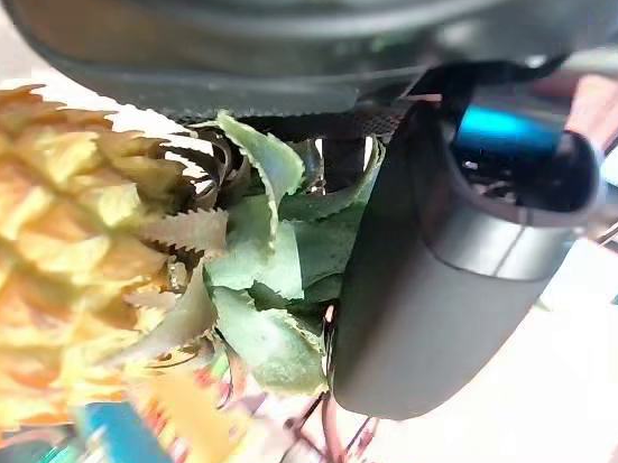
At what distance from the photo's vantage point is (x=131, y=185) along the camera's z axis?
8.9 cm

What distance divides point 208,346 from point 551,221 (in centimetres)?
9.8

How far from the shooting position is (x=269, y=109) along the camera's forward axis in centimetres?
5.7

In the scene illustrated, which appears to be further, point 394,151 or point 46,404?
point 46,404

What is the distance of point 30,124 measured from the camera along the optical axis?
0.090m

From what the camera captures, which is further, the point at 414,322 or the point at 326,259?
the point at 326,259

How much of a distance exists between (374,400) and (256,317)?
3.6cm

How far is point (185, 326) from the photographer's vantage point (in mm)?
83

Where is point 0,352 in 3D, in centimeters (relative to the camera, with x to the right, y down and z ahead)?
(-7.2, 2.8, 7.9)

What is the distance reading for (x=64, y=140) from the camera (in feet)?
0.288

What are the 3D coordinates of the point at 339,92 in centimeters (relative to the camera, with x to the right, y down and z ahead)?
(0.5, -2.2, 5.3)

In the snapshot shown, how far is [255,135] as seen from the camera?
78 mm

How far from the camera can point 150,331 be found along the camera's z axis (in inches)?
3.30

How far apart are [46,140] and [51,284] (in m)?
0.036

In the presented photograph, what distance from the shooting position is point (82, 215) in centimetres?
8.3

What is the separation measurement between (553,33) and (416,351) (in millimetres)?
57

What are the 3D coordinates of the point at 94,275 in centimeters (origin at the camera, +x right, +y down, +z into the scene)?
(-5.3, 1.1, 8.4)

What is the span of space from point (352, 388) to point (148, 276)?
0.060m

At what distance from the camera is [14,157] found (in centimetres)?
8.2

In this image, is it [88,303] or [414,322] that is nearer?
[414,322]

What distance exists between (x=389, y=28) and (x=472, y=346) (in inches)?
2.25
